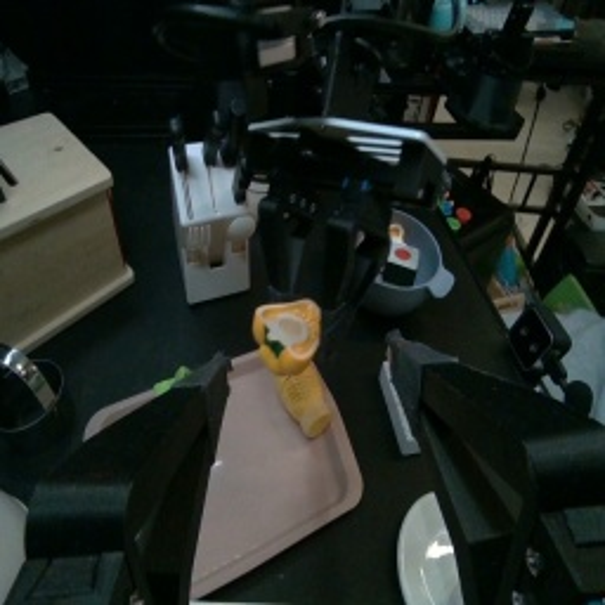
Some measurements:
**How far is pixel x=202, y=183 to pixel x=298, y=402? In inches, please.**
I get 7.5 inches.

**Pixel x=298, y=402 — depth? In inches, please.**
13.4 inches from the camera.

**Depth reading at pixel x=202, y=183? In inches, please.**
Estimated at 14.6 inches.

